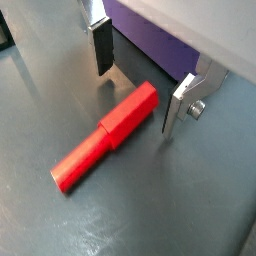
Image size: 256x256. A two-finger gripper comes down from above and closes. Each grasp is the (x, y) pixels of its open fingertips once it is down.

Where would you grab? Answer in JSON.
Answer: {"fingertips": [[97, 119], [128, 161]]}

